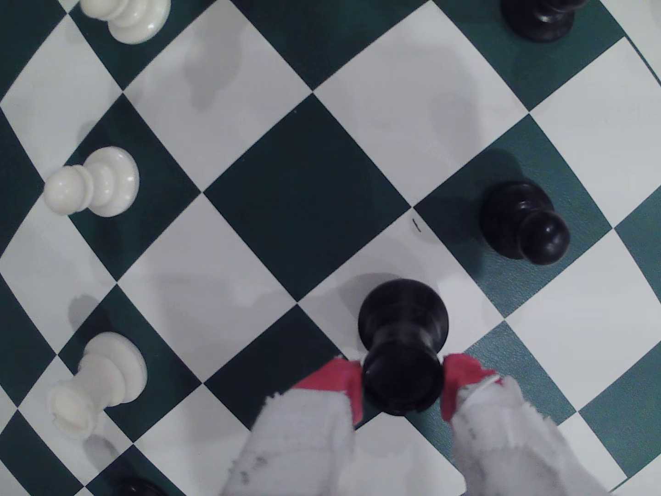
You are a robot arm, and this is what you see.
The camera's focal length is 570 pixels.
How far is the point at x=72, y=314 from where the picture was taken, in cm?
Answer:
15 centimeters
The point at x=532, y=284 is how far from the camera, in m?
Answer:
0.13 meters
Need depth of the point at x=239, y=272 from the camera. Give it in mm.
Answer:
139 millimeters
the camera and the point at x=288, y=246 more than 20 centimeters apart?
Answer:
no
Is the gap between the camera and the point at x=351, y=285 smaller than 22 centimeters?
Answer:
yes
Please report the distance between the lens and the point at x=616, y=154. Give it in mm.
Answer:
124 millimeters
